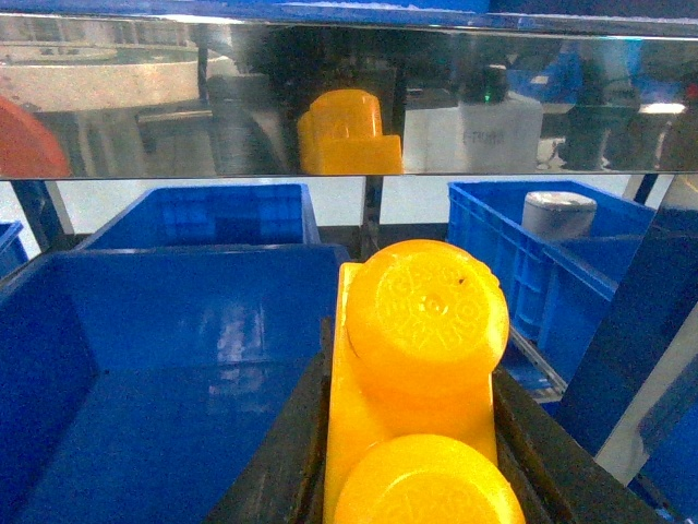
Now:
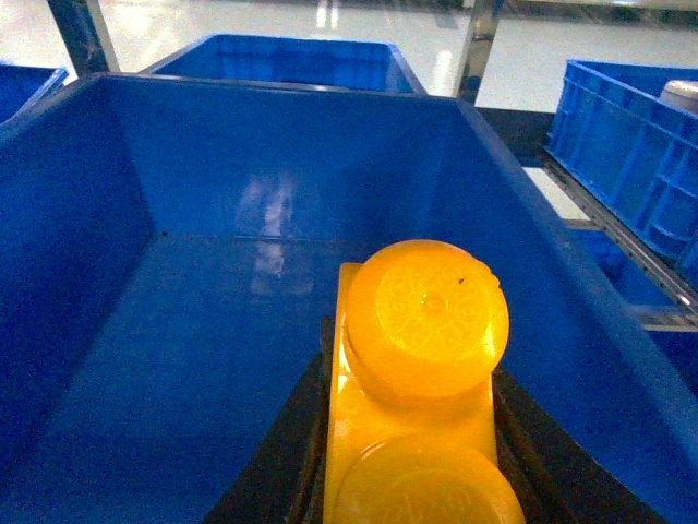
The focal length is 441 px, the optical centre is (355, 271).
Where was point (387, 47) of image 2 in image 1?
[300, 187]
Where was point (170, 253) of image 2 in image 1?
[112, 390]
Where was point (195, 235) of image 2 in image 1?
[135, 371]
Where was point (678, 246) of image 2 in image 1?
[536, 330]
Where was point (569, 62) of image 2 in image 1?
[449, 184]
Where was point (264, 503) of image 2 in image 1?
on the gripper
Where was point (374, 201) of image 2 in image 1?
[282, 327]
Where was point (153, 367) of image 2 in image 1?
[93, 495]
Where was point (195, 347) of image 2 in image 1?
[131, 472]
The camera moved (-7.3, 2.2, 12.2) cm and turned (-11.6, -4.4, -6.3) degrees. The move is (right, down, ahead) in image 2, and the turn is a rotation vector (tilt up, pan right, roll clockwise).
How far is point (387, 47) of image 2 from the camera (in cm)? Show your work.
Match in image 1: (300, 187)
Lens distortion: small
Without the rotation = (300, 187) rotated by (11.6, 4.4, 6.3) degrees = (347, 86)
Disparity in x = 347 - 387 = -40 px
Pixels from centre = 347 - 355 = -8 px
Depth = (focal length * move right - pixels from centre * move ahead) / disparity = (441 * (-7.3) - (-8) * 12.2) / (-40) = (-3219.3 - (-97.6)) / (-40) = -3121.7 / (-40) = 78.0 cm
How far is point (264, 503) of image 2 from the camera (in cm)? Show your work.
Match in image 1: it moves with the camera, so can't triangulate
Depth by eye: about 6.0 cm
